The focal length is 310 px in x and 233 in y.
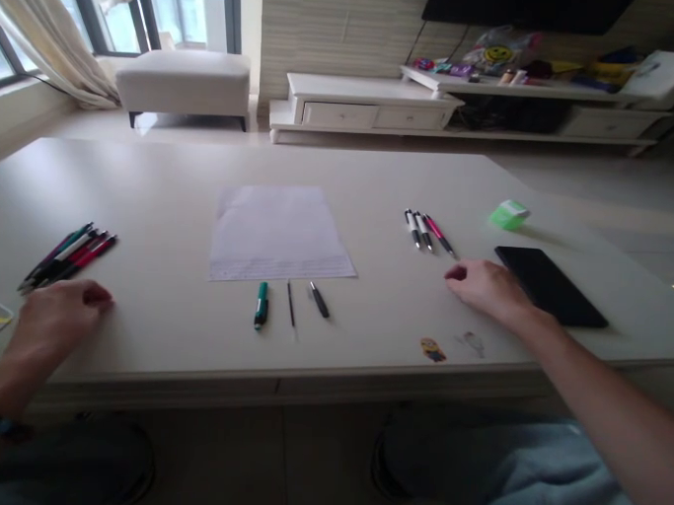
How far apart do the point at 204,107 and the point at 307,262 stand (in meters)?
1.561

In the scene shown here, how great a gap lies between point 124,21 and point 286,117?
1.567 metres

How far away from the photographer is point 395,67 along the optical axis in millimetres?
1792

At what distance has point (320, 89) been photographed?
1468 mm

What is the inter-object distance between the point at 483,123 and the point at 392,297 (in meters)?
1.938

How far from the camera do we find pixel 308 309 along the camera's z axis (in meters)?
0.422

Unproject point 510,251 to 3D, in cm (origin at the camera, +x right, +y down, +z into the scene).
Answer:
(28.0, -0.7, 57.5)

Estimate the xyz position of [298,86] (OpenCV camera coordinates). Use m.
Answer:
(-0.192, -1.147, 1.458)

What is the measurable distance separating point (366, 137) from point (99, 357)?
6.221 feet

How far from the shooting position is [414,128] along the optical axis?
5.561 ft

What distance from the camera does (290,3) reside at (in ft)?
4.380

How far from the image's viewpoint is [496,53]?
1638 millimetres

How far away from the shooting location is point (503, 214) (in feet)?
2.067

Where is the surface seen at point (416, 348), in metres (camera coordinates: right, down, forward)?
(0.088, 0.144, 0.417)

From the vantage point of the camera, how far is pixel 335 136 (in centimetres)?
169.6

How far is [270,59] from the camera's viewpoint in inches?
61.40

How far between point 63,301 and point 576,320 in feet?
2.013

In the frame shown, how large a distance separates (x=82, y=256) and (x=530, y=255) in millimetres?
689
